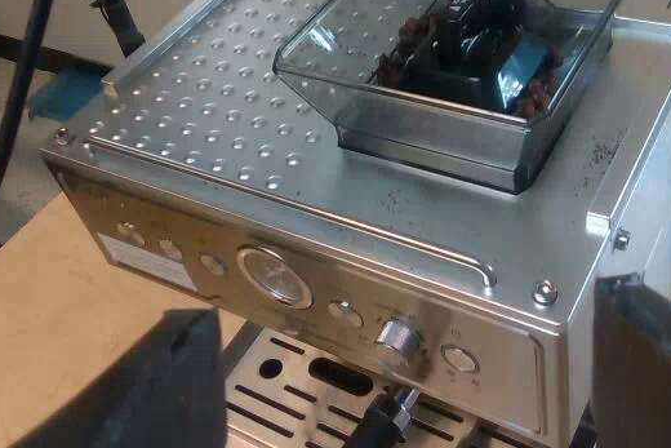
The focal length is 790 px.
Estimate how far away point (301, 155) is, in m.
0.40
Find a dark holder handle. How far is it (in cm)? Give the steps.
Location: (368, 443)
Edge pixels: (360, 421), (394, 445)
Size in pixels = √((394 − 360)² + (445 − 421)²) = 42 px
True size ≈ 2.5 cm
Depth = focal length × true size ÷ size in pixels = 790 × 2.5 ÷ 42 = 47.0 cm
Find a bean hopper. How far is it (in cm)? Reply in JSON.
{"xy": [481, 43], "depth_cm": 38.3}
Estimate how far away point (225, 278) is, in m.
0.43
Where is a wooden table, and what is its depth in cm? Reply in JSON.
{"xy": [30, 288], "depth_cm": 81.9}
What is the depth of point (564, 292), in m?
0.32
